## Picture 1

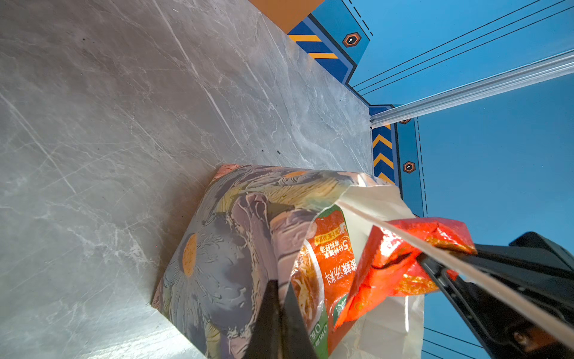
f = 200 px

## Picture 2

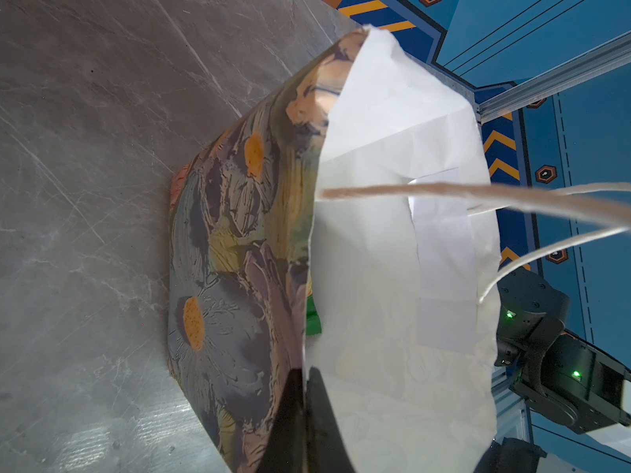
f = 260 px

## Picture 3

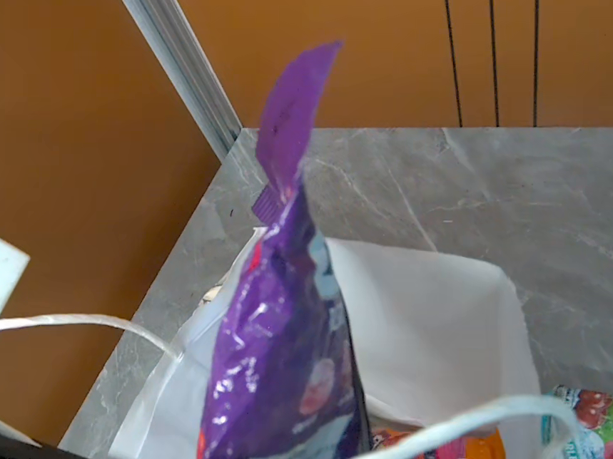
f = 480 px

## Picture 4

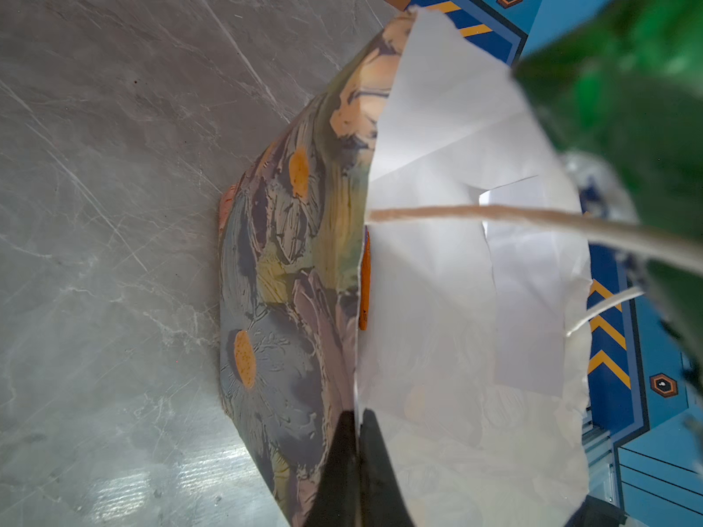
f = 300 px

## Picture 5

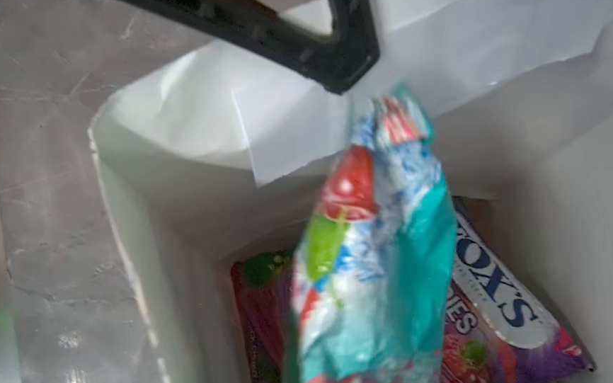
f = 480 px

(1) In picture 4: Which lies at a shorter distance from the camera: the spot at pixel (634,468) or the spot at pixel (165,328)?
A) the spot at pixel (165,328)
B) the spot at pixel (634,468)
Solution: A)
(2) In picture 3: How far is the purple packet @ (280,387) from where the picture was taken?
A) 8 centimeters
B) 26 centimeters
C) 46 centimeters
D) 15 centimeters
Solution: A)
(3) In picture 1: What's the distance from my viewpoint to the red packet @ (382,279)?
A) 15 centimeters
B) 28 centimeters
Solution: A)
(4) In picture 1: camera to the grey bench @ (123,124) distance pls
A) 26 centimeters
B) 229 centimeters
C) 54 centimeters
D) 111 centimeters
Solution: A)
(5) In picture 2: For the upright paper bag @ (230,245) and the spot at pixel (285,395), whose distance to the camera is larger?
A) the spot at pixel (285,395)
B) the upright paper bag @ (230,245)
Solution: B)
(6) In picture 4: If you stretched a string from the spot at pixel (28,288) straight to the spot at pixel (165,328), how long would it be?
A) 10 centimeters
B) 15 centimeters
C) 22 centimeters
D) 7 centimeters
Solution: A)
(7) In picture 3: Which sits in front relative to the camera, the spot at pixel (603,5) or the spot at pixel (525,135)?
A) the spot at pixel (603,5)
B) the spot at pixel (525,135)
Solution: A)
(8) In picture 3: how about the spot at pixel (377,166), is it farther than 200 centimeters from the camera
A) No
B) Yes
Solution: A)
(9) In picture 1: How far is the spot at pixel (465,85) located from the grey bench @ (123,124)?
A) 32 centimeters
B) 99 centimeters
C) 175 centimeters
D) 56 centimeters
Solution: B)
